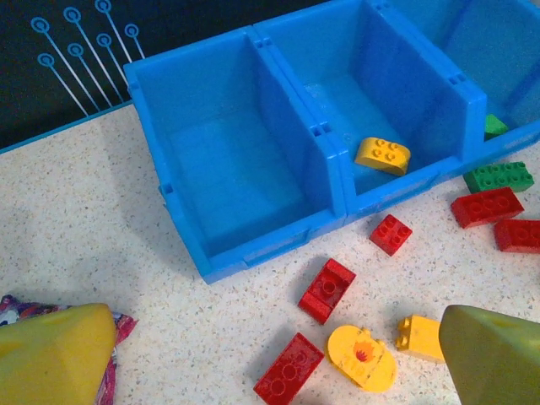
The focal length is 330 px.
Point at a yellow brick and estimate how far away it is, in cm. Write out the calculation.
Position in the image: (377, 153)
Endpoints: (359, 148), (409, 162)
Apparent span = √((409 - 359)² + (162 - 148)²) = 52 px
Real span ≈ 6.1 cm
Distance = focal length × real span / apparent span = 330 × 6.1 / 52 = 38.7 cm
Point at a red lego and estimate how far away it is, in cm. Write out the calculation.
Position in the image: (300, 358)
Endpoints: (275, 361), (303, 384)
Apparent span = √((303 - 275)² + (384 - 361)²) = 36 px
Real span ≈ 3.1 cm
Distance = focal length × real span / apparent span = 330 × 3.1 / 36 = 28.4 cm
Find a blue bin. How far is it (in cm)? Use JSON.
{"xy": [250, 180], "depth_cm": 40.9}
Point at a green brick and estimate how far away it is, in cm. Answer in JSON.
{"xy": [504, 175], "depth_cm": 38.0}
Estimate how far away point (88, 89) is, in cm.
45.9
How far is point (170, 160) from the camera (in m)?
0.338
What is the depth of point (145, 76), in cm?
36.3
